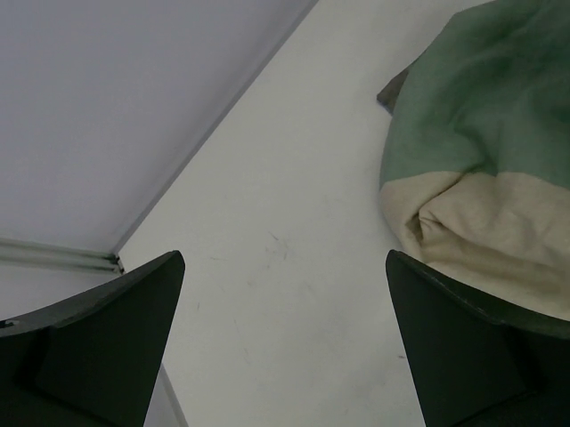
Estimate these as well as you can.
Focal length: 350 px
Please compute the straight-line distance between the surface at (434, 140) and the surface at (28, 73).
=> 46.3 cm
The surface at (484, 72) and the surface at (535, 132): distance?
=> 10.6 cm
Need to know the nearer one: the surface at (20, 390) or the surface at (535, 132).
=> the surface at (20, 390)
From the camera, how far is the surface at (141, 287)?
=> 10.8 cm
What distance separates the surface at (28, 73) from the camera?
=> 40.7 cm
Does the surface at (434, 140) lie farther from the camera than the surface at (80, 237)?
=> nope
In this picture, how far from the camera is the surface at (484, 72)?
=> 34.0 cm
